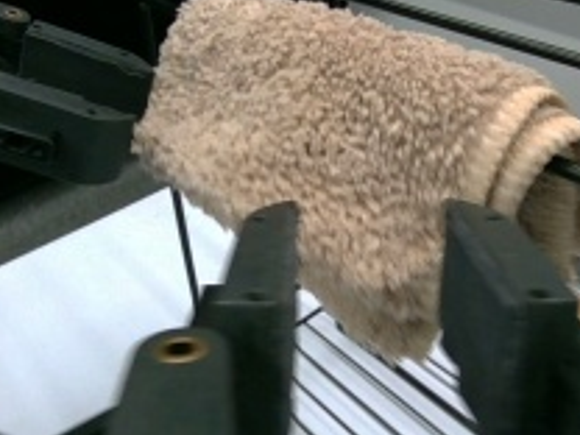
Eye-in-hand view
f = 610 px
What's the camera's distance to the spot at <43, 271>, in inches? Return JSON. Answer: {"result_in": 19.7}
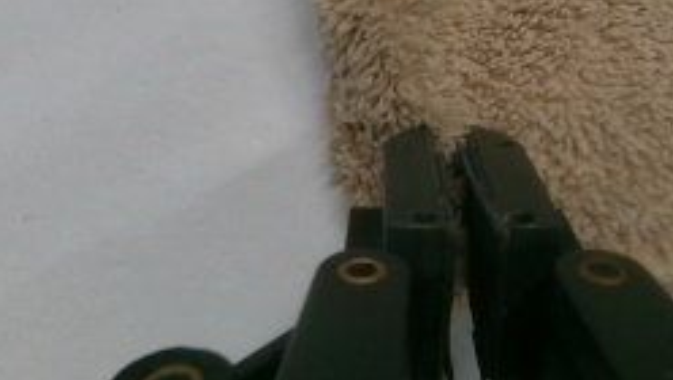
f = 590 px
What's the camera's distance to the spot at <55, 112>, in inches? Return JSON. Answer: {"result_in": 4.8}
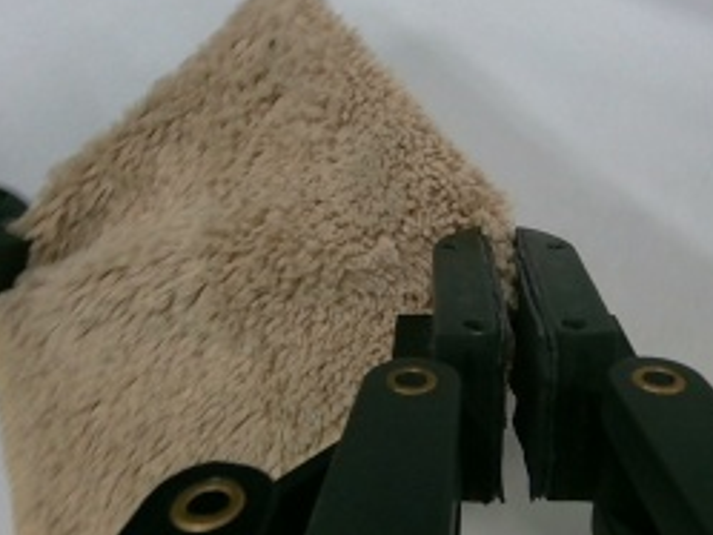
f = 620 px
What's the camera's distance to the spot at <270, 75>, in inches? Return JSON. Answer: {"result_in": 6.9}
